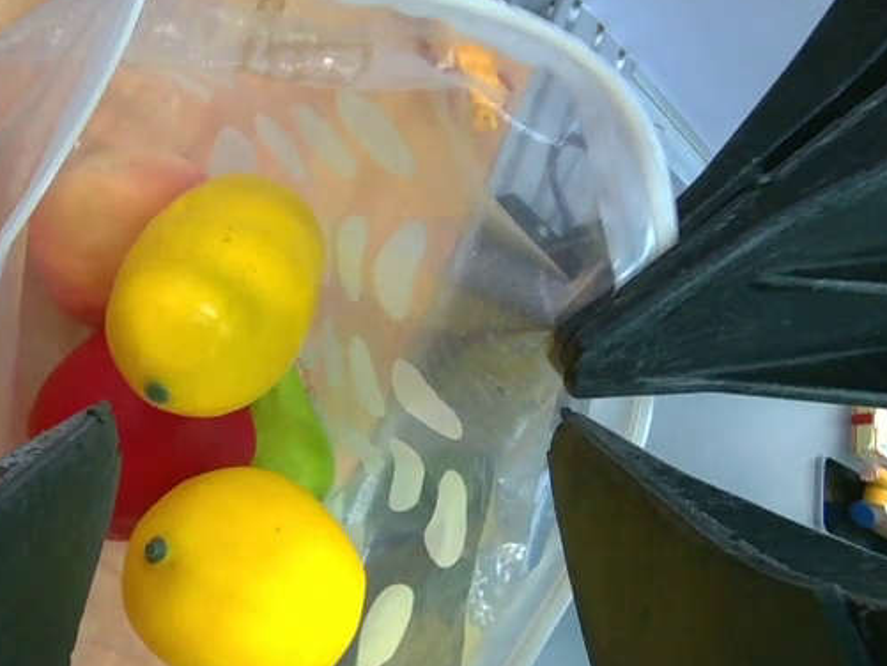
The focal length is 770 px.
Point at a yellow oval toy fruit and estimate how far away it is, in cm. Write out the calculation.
Location: (241, 558)
Opposite edges: (167, 662), (322, 507)
Apparent span = sqrt((322 - 167)^2 + (662 - 507)^2) = 219 px
Physical span ≈ 6.0 cm
Depth = focal length * physical span / apparent span = 770 * 6.0 / 219 = 21.1 cm
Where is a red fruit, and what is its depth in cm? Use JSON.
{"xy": [174, 449], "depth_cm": 23.7}
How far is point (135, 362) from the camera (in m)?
0.199
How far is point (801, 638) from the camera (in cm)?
7.0
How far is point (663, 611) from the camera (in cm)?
9.8
